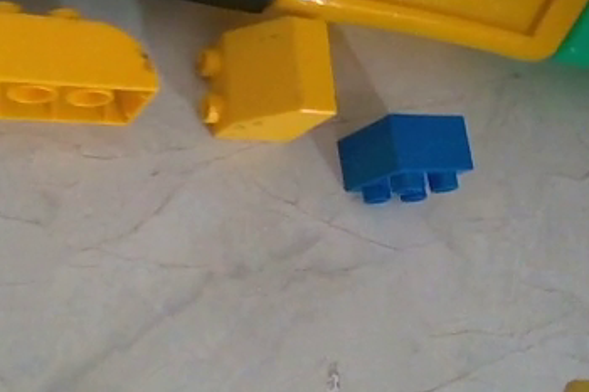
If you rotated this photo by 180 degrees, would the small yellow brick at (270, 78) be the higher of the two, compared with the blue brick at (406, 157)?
No
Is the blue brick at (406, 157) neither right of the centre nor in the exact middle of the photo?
No
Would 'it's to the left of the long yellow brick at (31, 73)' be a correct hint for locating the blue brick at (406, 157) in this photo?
No
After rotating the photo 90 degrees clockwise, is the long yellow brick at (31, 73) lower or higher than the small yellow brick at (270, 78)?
Higher
